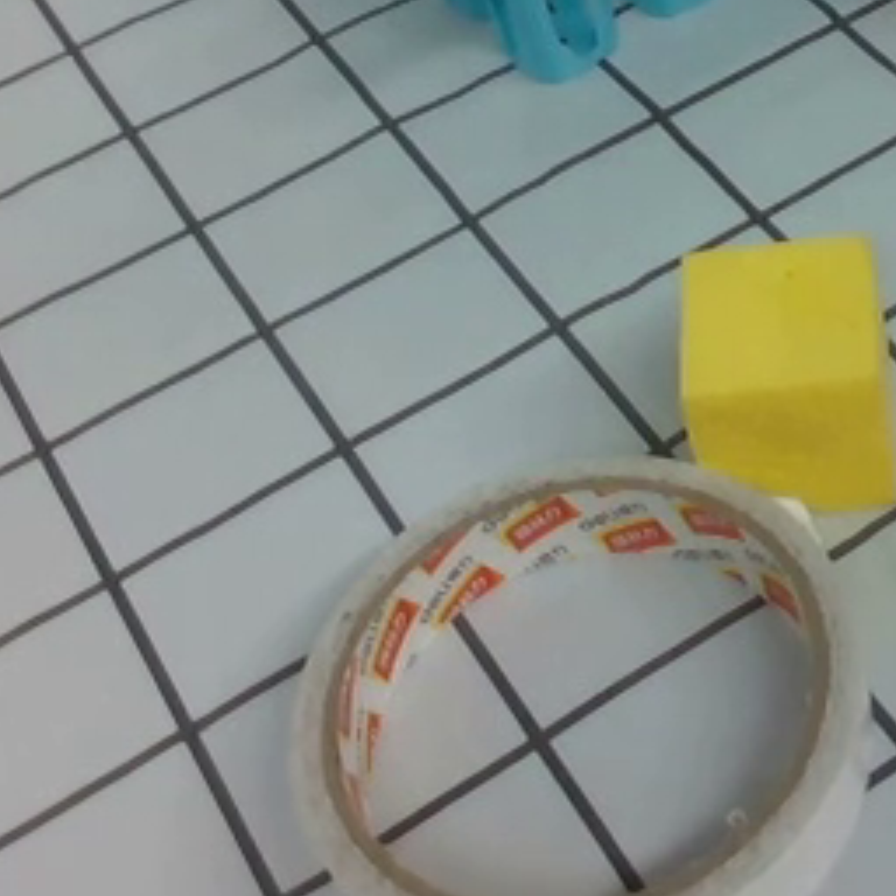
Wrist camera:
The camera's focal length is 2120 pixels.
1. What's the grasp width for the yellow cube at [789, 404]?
0.03 m
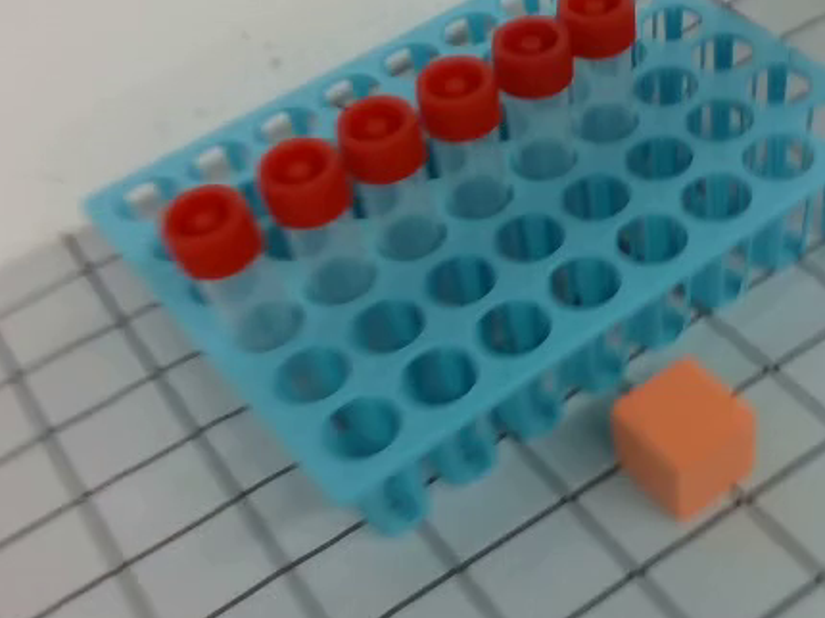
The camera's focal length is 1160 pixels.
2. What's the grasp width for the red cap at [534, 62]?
0.03 m
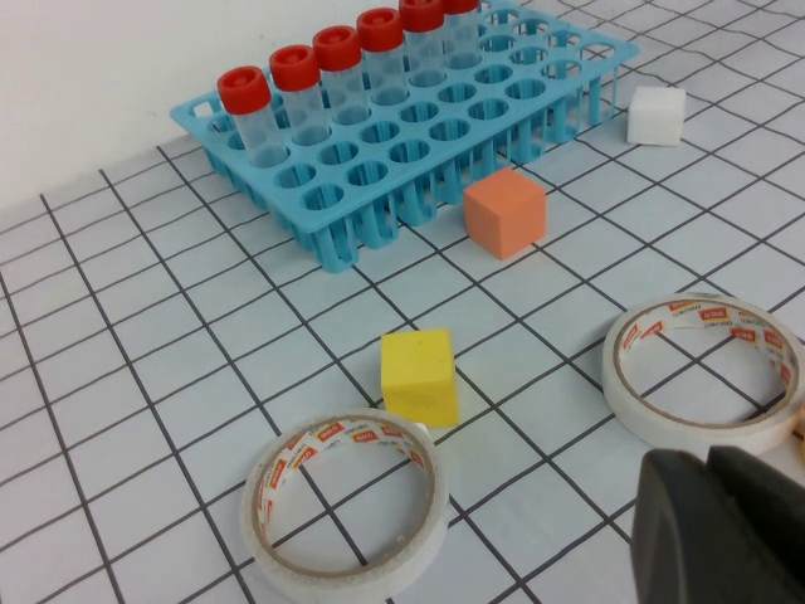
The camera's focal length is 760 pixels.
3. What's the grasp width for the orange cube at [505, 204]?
0.05 m
